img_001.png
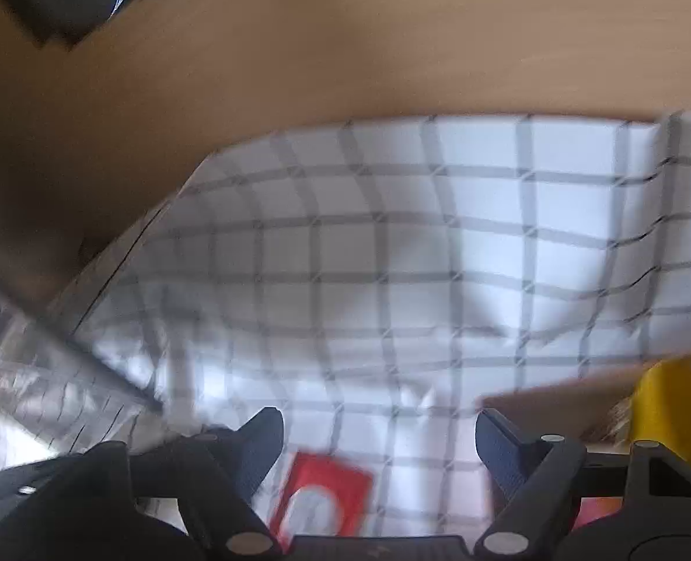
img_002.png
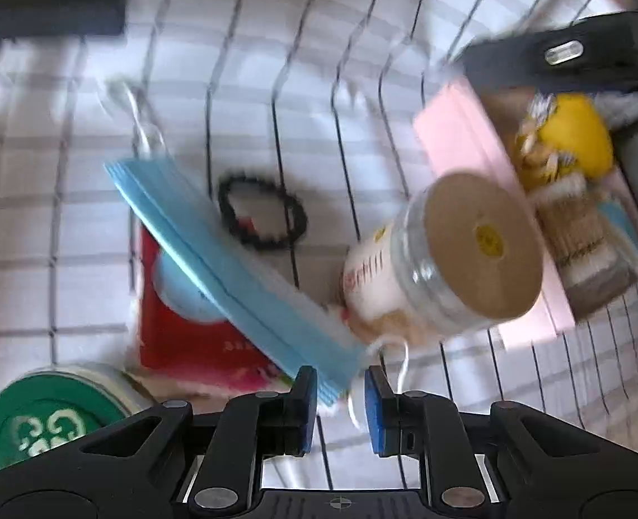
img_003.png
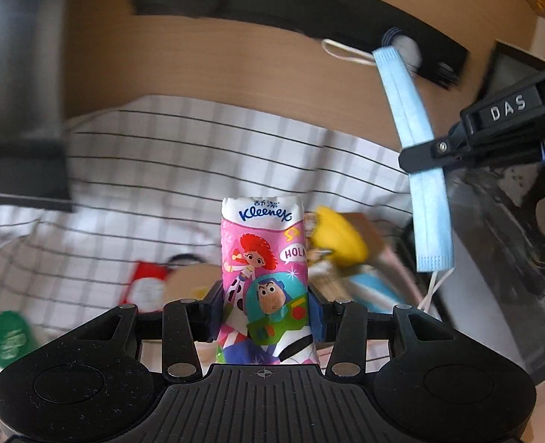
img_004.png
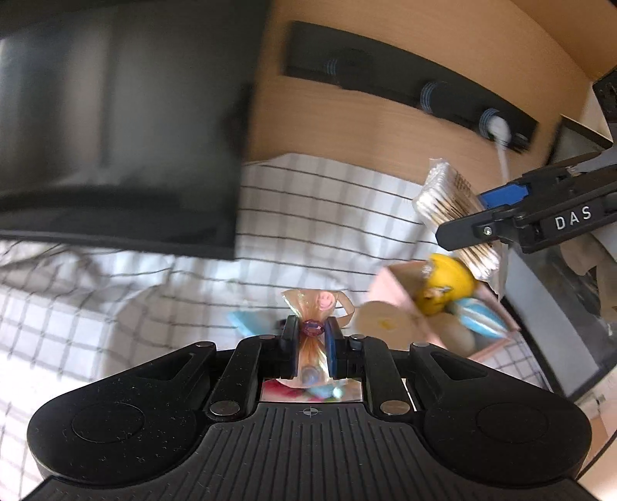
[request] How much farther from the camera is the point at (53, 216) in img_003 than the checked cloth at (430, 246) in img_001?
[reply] 5.8 centimeters
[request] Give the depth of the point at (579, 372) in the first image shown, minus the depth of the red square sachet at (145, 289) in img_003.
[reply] -6.7 centimeters
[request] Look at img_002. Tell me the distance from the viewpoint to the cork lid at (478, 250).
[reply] 17.8 centimeters
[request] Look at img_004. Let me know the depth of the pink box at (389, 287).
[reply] 42.9 centimeters
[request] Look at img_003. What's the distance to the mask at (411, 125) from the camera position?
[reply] 19.6 centimeters
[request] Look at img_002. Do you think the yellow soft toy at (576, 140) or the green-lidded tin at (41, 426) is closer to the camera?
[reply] the green-lidded tin
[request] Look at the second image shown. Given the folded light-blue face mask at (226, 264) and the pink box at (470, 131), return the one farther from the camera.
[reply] the pink box
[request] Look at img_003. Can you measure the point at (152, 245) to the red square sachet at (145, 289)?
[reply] 7.5 centimeters
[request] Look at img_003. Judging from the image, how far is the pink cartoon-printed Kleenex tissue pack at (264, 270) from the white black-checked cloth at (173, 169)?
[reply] 30.1 centimeters
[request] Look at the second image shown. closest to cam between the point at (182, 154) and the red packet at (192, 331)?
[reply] the red packet at (192, 331)
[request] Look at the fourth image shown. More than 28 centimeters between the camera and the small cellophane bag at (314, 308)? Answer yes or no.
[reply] no
